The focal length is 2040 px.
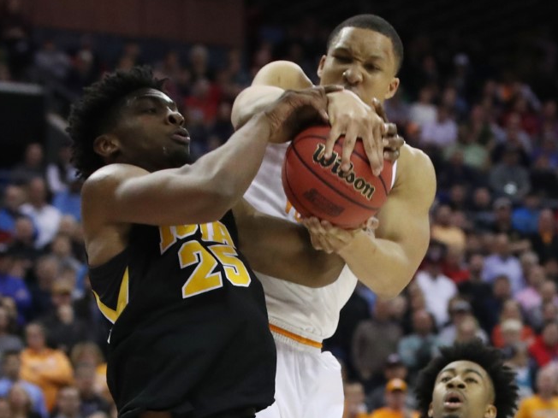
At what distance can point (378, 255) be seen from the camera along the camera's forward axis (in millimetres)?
6969

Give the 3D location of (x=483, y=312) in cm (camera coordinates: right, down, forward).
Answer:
(210, 107, 2103)

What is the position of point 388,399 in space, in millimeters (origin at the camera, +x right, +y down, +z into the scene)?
(903, 1580, 16874)

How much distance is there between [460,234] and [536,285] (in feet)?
3.90

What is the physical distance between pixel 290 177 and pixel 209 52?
2462 cm

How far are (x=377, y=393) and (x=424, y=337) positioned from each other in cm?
167

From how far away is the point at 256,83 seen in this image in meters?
7.75

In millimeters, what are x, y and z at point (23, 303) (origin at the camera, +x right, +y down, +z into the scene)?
(-2216, 817, 17658)

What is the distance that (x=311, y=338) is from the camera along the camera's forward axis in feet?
25.3

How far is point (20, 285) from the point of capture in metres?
17.7

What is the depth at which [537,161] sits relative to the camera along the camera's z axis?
1133 inches

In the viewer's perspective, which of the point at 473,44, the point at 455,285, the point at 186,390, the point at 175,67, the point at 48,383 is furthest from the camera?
the point at 473,44

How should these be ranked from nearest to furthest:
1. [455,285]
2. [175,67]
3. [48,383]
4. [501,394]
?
1. [501,394]
2. [48,383]
3. [455,285]
4. [175,67]

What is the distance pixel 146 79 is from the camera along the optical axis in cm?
690

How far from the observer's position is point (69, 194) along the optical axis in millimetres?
20744

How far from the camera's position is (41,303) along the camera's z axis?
700 inches

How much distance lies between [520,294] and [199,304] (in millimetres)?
16496

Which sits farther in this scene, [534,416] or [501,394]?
[534,416]

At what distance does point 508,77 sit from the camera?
35434 mm

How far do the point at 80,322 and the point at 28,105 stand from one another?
8.42 m

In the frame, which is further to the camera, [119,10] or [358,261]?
[119,10]

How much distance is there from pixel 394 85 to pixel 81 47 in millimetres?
19692

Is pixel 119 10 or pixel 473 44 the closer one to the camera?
pixel 119 10
